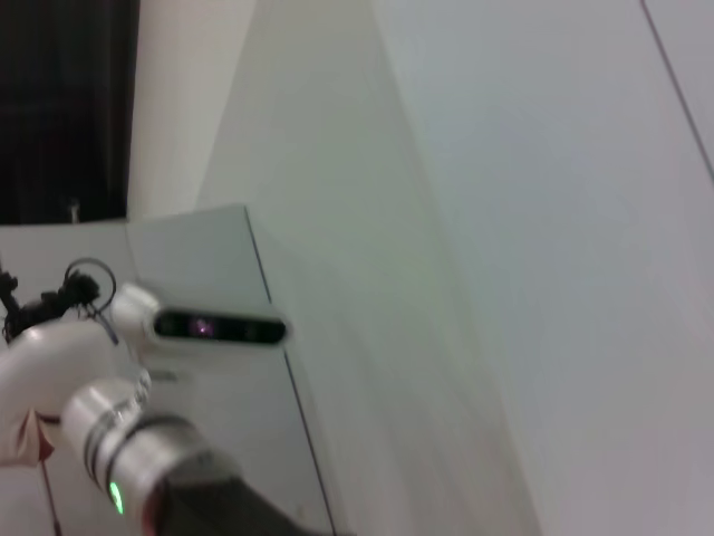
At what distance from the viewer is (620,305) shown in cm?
61.1

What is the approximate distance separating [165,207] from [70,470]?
1543 millimetres

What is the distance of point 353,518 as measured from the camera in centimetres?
153.5

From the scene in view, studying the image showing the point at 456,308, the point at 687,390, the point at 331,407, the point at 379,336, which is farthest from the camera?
the point at 331,407

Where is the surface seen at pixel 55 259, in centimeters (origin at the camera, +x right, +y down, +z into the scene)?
(-77.8, -2.6, 171.6)

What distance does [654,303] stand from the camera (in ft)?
1.893

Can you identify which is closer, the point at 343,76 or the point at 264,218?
the point at 343,76

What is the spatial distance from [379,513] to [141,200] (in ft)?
8.522

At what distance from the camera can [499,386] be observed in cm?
80.1

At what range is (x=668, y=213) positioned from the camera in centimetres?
54.9

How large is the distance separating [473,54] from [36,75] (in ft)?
12.158

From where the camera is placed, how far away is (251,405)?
5.729ft

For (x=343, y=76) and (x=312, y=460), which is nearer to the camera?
(x=343, y=76)

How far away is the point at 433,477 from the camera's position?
1.167 m

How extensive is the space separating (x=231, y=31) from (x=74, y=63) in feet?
7.415

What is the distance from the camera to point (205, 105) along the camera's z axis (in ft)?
7.280

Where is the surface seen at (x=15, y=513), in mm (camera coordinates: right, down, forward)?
(-801, 558, 1560)

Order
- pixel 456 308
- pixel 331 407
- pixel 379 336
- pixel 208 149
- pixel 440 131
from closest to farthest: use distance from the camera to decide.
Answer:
pixel 440 131 → pixel 456 308 → pixel 379 336 → pixel 331 407 → pixel 208 149

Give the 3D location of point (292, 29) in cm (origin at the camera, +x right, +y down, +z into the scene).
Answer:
(-16.1, -54.1, 153.0)

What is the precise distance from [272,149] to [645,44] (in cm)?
127.3

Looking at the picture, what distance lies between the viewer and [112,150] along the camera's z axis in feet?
13.291

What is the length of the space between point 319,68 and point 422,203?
478 mm

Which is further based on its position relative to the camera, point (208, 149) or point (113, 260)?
point (208, 149)
